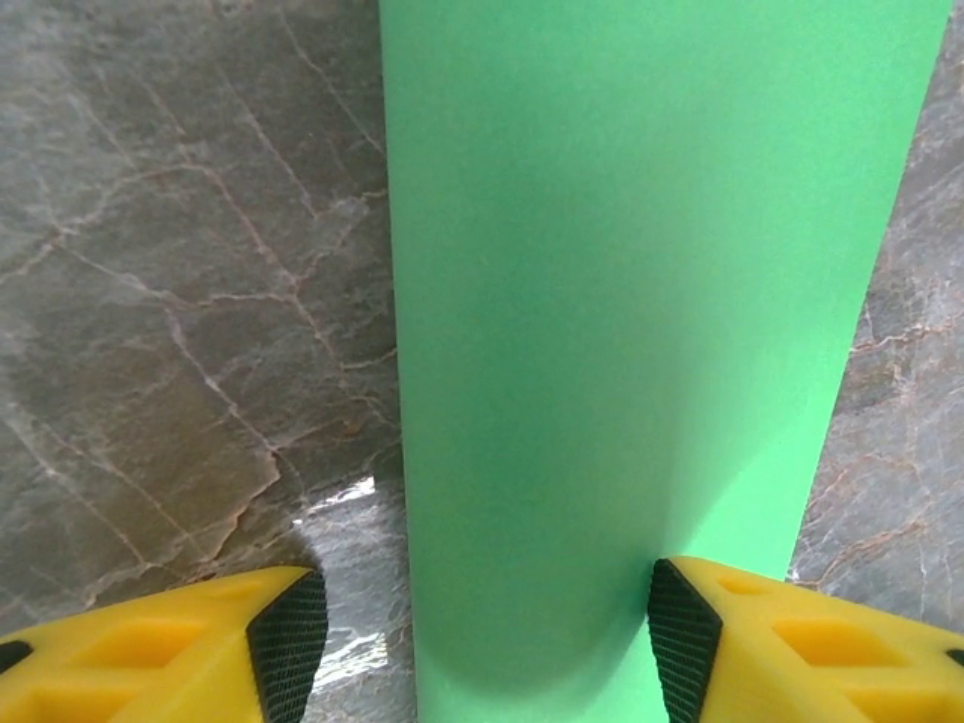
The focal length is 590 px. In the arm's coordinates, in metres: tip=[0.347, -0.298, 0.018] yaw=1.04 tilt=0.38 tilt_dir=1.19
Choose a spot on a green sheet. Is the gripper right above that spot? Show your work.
Green sheet: at (643, 189)
Going straight down, the gripper lands at: (475, 569)
Offset right in the picture: about 0.025 m
Offset up in the picture: about 0.059 m
Picture right, in the arm's axes = (cos(yaw), sin(yaw)) = (cos(1.04), sin(1.04)) = (0.506, 0.862)
Picture up, in the arm's axes = (-sin(yaw), cos(yaw)) = (-0.862, 0.506)
Move = offset right * picture right + offset up * picture up = 0.025 * (0.506, 0.862) + 0.059 * (-0.862, 0.506) = (-0.038, 0.051) m
Goal = tip + move = (0.347, -0.298) + (-0.038, 0.051) = (0.309, -0.247) m
Distance to move = sqrt((-0.038)^2 + 0.051^2) = 0.064 m
Lined up (within 0.02 m)? 0.064 >= 0.02, so no
